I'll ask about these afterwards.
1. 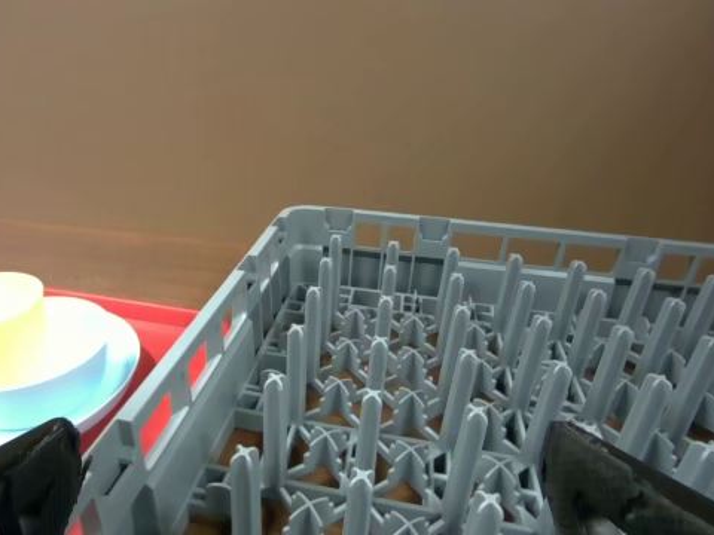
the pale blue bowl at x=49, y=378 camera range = 29cm.
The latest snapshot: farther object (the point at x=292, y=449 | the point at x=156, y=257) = The point at x=156, y=257.
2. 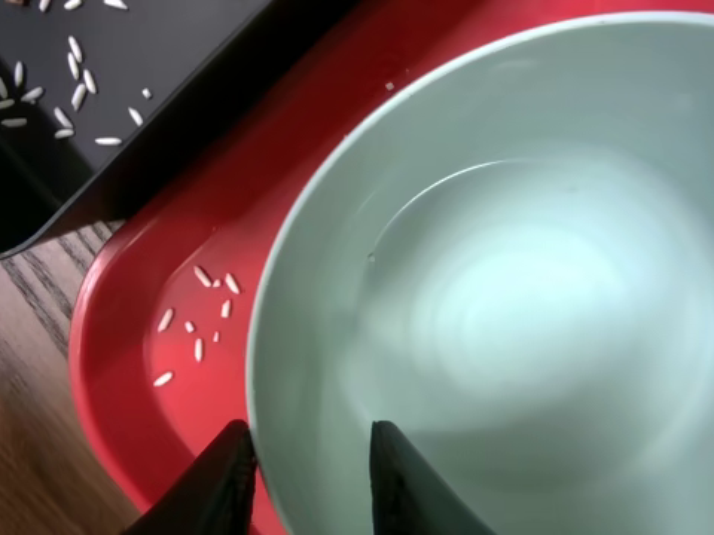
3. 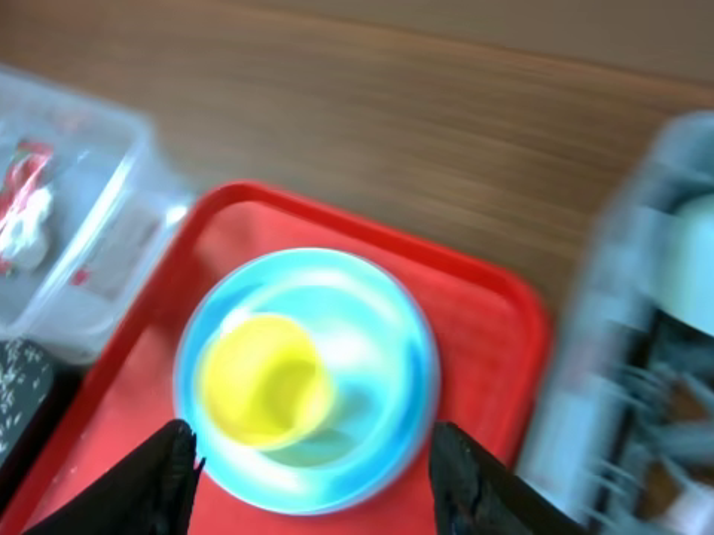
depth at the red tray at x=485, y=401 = 33cm.
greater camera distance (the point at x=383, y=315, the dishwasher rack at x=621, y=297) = The point at x=383, y=315.
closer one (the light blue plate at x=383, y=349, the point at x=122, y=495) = The point at x=122, y=495.
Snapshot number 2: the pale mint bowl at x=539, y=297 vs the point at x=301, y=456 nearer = The point at x=301, y=456.
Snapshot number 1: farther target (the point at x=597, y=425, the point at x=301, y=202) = The point at x=301, y=202.
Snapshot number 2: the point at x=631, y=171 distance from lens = 11cm.
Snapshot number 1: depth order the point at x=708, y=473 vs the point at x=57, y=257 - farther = The point at x=57, y=257.
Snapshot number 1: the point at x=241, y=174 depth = 61cm.
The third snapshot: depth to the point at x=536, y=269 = 37cm.
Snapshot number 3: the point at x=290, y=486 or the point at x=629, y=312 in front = The point at x=629, y=312.
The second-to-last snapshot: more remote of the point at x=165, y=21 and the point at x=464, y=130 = The point at x=165, y=21.
